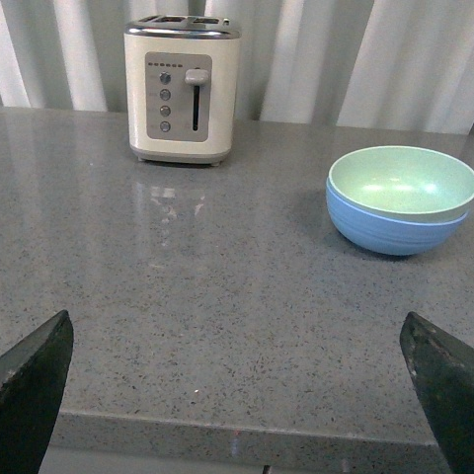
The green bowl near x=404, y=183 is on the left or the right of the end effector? right
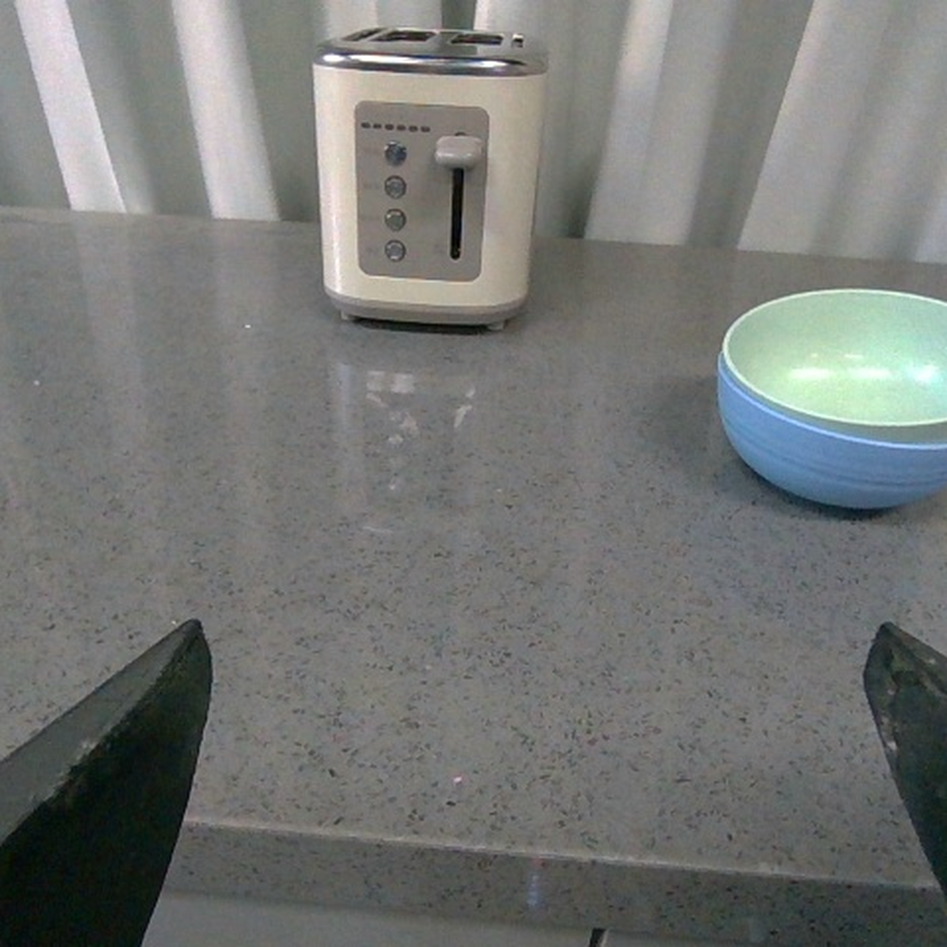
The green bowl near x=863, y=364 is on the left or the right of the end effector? right
